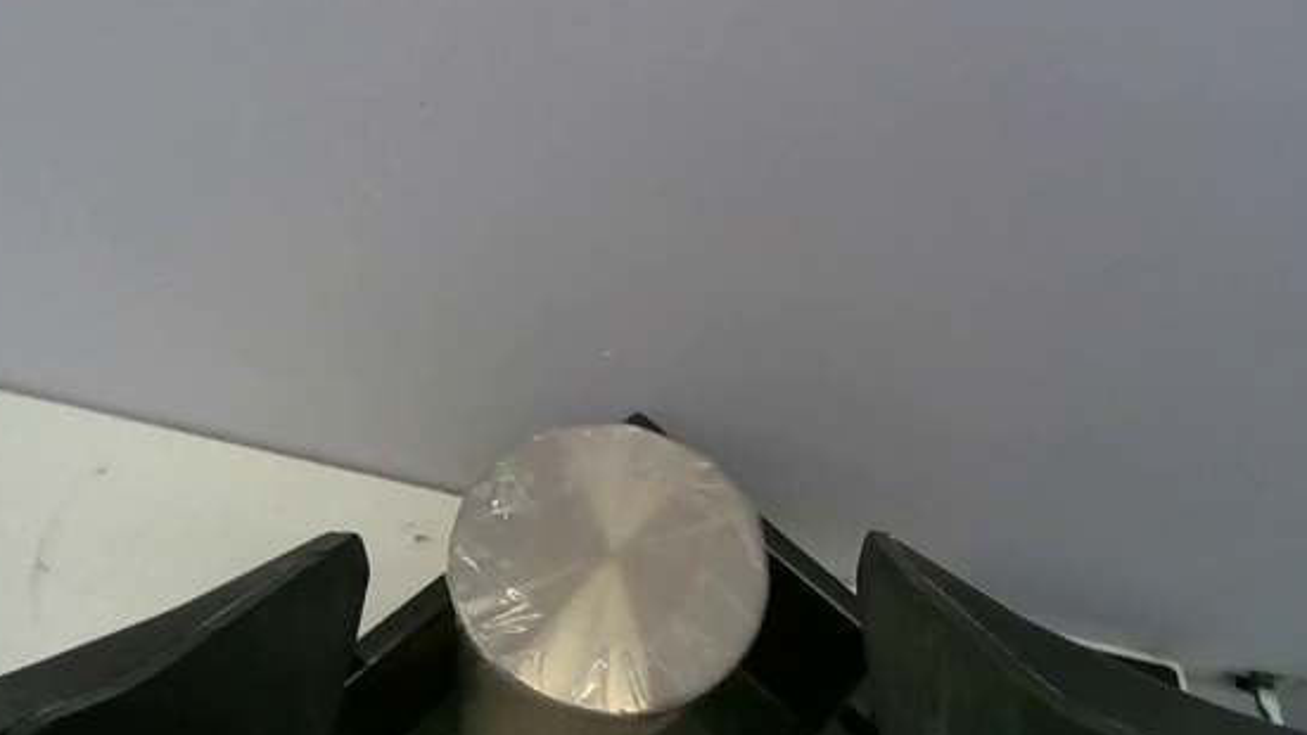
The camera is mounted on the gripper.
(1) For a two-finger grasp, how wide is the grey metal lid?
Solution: approximately 6.5 cm
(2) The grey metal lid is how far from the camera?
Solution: approximately 18.7 cm
